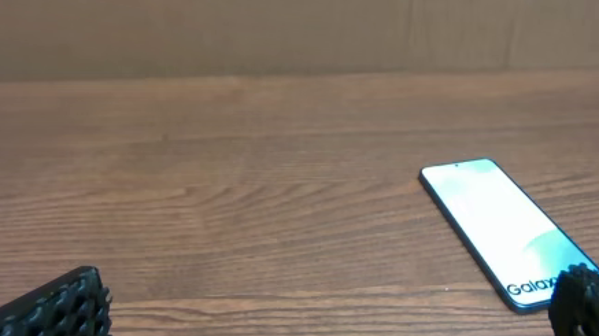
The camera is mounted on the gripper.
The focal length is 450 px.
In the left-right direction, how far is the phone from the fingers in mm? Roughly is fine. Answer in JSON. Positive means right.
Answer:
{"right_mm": 146}
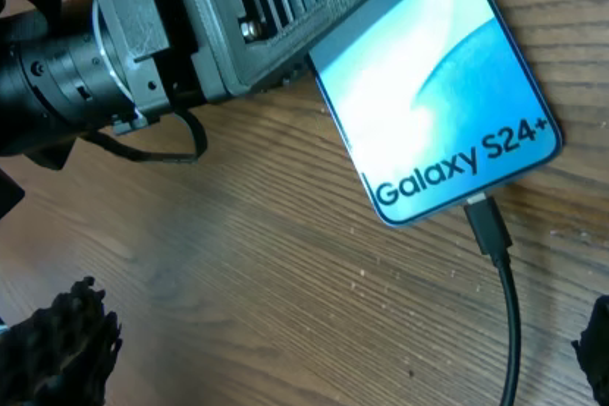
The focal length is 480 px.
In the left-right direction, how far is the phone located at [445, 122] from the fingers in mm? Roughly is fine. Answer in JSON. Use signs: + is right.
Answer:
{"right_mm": 34}
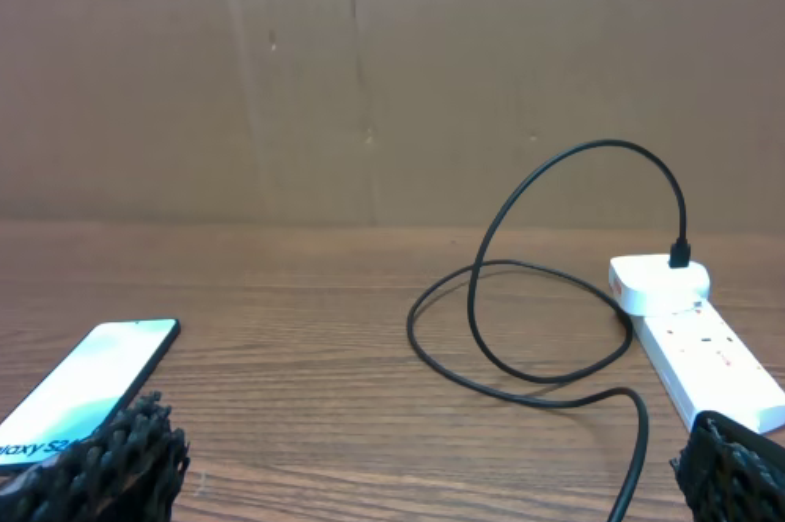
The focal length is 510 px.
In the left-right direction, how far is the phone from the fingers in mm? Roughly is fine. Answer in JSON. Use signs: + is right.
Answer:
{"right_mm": -263}
